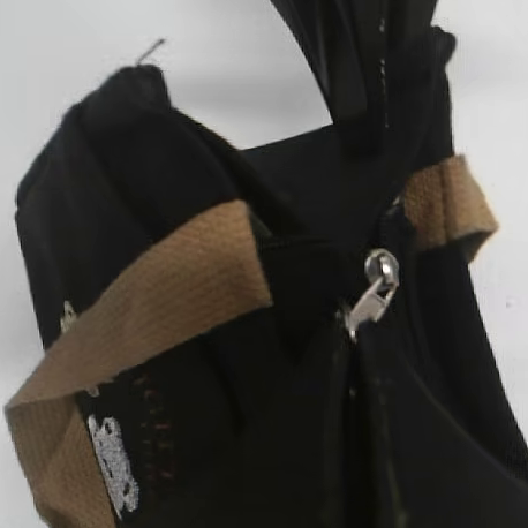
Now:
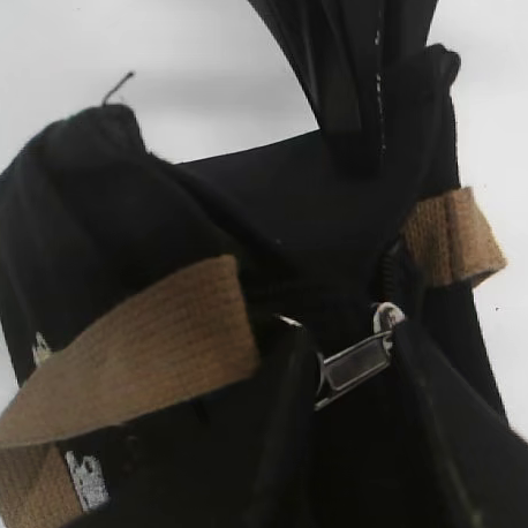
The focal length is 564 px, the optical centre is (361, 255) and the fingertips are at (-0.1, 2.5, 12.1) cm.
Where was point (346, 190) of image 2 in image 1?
[353, 169]
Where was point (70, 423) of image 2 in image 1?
[96, 372]
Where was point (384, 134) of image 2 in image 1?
[387, 113]
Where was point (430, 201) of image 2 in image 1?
[427, 170]
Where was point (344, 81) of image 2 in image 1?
[351, 65]
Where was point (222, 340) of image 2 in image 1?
[236, 274]
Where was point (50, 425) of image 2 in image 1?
[77, 377]
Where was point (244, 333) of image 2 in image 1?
[256, 268]
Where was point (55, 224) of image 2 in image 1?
[87, 181]
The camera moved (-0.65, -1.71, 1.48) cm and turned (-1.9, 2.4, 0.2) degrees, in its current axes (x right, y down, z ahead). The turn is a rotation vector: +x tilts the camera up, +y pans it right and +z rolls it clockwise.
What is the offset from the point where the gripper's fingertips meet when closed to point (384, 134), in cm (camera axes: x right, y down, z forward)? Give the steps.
In image 1: (387, 113)
Lens distortion: small
Without the rotation = (387, 113) rotated by (1.9, -2.4, -0.2) degrees = (363, 93)
Shift in y = 93 - 134 = -41 px
Pixels from centre = 93 - 255 = -162 px
Depth = (focal length * move down - pixels from centre * move ahead) / shift = (564 * (-1.71) - (-162) * 1.48) / (-41) = (-964.44 - (-239.76)) / (-41) = -724.68 / (-41) = 17.7 cm
Right of the camera = (x - centre x) * depth / focal length = (384 - 361) * 17.7 / 564 = 0.7 cm
Down from the camera = (y - centre y) * depth / focal length = (134 - 255) * 17.7 / 564 = -3.8 cm
Offset = (right, down, depth) - fingertips = (0.7, -3.8, 17.7) - (-0.1, 2.5, 12.1) = (0.8, -6.3, 5.6) cm
Would the fingertips close on that exact spot? no
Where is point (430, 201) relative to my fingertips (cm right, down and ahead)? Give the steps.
In image 1: (427, 170)
Lens distortion: small
Without the rotation = (427, 170) rotated by (1.9, -2.4, -0.2) degrees = (403, 151)
Shift in y = 151 - 201 = -50 px
Pixels from centre = 151 - 255 = -104 px
Depth = (focal length * move down - pixels from centre * move ahead) / shift = (564 * (-1.71) - (-104) * 1.48) / (-50) = (-964.44 - (-153.92)) / (-50) = -810.52 / (-50) = 16.2 cm
Right of the camera = (x - centre x) * depth / focal length = (430 - 361) * 16.2 / 564 = 2.0 cm
Down from the camera = (y - centre y) * depth / focal length = (201 - 255) * 16.2 / 564 = -1.6 cm
Offset = (right, down, depth) - fingertips = (2.0, -1.6, 16.2) - (-0.1, 2.5, 12.1) = (2.1, -4.1, 4.1) cm
Would the fingertips close on that exact spot? no
